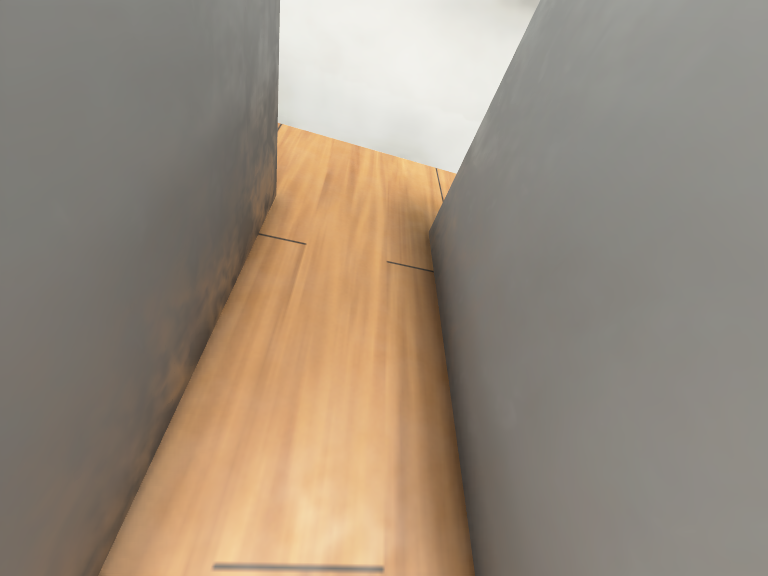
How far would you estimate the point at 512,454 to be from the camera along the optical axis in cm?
24.4

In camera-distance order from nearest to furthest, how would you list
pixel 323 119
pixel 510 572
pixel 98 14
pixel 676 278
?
pixel 98 14, pixel 676 278, pixel 510 572, pixel 323 119

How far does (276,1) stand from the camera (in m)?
0.33

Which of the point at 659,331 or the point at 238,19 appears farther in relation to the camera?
the point at 238,19

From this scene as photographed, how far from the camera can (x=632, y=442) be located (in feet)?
0.52

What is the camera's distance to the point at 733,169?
0.460ft

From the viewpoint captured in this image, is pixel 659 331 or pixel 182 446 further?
pixel 182 446

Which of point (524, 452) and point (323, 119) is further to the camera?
point (323, 119)

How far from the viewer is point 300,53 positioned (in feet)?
2.97

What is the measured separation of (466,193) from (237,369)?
1.213 feet

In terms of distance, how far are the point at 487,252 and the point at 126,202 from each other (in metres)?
0.31

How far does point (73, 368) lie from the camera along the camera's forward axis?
14.7cm

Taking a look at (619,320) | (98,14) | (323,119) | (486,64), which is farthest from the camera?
(323,119)

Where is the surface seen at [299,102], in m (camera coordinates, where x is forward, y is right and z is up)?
(1.003, -0.278, 0.610)

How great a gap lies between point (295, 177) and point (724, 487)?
0.63m

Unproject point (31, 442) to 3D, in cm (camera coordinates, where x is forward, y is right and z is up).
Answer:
(13.2, -15.2, -6.7)

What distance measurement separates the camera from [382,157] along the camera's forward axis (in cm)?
74.3

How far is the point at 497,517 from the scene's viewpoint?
24.7 centimetres

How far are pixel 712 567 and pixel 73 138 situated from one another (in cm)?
30.9

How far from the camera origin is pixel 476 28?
85.9 centimetres

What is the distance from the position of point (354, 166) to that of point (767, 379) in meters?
0.67

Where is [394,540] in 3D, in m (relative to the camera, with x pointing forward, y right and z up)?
(0.264, 0.009, -0.219)

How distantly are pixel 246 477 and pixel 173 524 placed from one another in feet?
0.18
